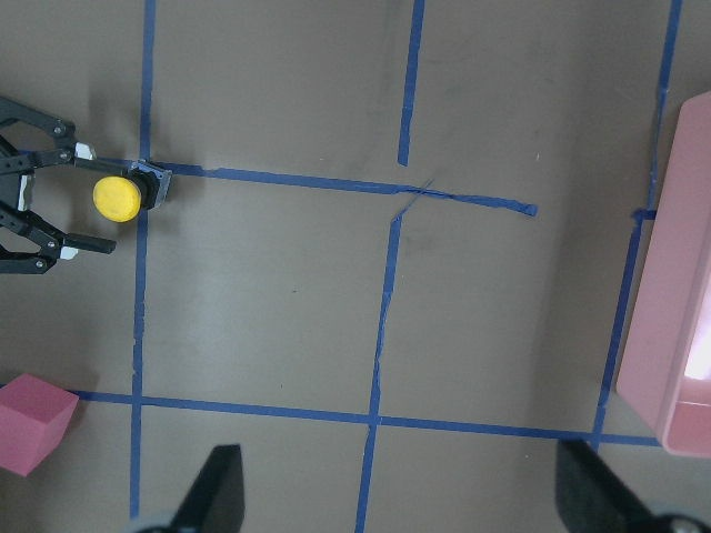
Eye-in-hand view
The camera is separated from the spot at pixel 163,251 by 49.9 cm.
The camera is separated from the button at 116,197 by 41.6 cm.
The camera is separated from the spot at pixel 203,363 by 52.0 cm.
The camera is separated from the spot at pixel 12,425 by 46.5 cm.
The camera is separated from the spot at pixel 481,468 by 54.3 cm.
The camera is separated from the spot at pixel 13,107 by 38.1 cm.
